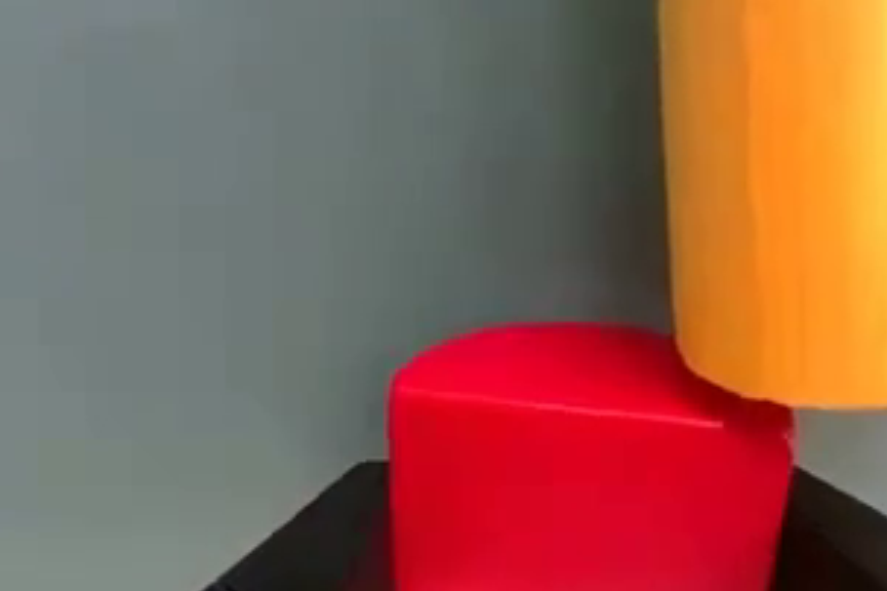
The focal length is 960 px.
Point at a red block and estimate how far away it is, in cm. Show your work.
Position in the image: (589, 495)
Opposite edges: (387, 461), (782, 514)
Size in pixels = sqrt((782 - 387)**2 + (514 - 461)**2) = 399 px
True size ~ 3.8 cm
Depth = focal length * true size / size in pixels = 960 * 3.8 / 399 = 9.1 cm
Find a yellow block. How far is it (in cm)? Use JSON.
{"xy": [841, 95], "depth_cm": 7.0}
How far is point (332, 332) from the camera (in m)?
0.11
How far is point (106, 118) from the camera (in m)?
0.10
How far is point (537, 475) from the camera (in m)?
0.09
